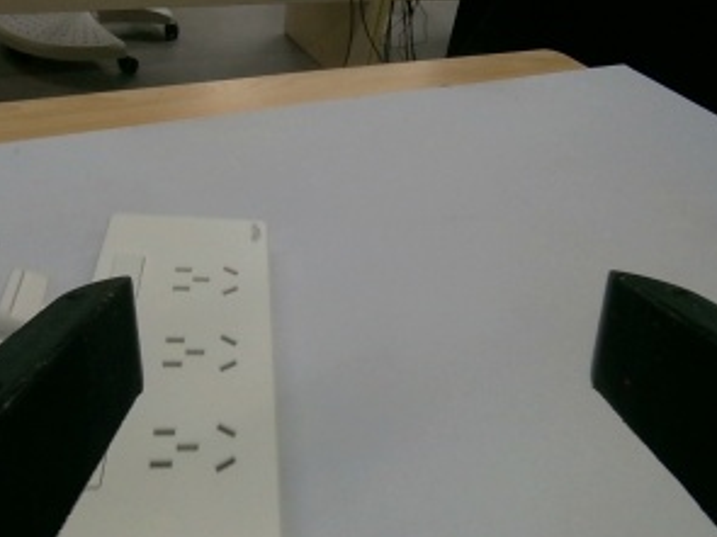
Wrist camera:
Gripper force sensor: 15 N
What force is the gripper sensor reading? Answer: The gripper force sensor reads 15 N.
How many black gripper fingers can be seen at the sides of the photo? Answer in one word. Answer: Two
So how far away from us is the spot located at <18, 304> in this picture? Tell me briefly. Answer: Around 21.0 centimeters.
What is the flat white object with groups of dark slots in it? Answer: a power strip
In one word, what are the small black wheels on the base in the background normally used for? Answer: Rolling
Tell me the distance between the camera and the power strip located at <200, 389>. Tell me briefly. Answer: Approximately 21.1 centimeters.
